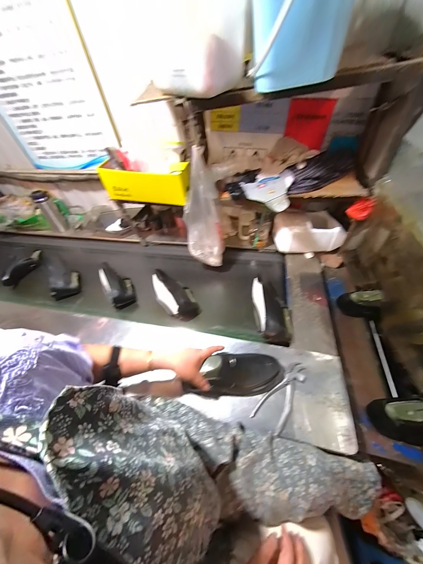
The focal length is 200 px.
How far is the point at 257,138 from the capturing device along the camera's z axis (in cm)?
84.8

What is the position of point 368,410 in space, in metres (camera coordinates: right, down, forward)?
(0.418, 0.344, 0.544)

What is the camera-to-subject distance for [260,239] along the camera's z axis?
941mm

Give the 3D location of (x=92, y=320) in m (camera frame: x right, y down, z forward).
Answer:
(-0.430, 0.141, 0.738)

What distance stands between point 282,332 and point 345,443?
27.7 centimetres

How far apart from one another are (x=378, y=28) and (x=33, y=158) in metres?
1.512

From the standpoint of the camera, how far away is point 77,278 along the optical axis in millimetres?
929

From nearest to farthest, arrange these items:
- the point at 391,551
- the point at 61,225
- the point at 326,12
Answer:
the point at 326,12 → the point at 391,551 → the point at 61,225

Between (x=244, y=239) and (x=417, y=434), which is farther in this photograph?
(x=244, y=239)

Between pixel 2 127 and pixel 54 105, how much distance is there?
356 mm

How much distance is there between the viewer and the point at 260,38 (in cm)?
47.3

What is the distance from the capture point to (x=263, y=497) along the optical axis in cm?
39.3

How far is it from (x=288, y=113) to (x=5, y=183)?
1.630 metres

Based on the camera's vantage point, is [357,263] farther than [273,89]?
Yes

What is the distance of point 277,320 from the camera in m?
0.617

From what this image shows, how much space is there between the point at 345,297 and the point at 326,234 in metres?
0.272

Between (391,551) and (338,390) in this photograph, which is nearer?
(338,390)

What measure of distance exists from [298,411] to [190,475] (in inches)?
13.84

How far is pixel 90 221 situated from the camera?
3.829 ft

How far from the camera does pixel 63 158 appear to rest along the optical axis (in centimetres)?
105.8

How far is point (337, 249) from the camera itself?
89.6cm

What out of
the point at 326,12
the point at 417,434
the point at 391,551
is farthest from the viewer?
the point at 391,551

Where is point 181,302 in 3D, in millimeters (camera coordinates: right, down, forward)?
(-105, 71, 716)
